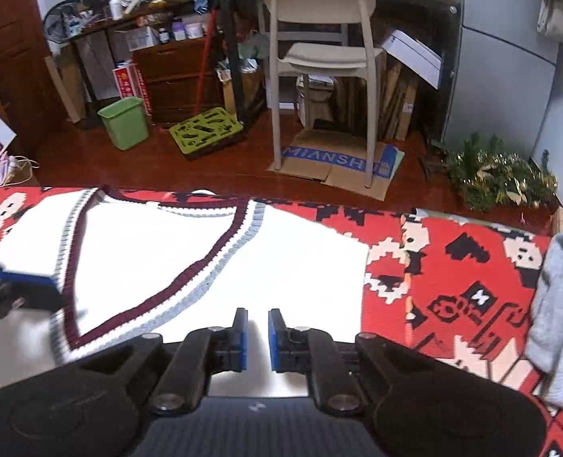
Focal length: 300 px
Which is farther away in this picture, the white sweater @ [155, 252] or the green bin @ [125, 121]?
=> green bin
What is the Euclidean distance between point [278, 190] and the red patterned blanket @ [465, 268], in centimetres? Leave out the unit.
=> 90.9
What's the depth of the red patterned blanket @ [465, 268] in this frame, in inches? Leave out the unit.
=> 7.9
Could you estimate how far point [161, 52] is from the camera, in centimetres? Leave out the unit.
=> 127.7
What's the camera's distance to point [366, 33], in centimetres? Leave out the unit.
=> 69.5
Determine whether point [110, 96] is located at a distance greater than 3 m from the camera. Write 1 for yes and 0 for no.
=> 0
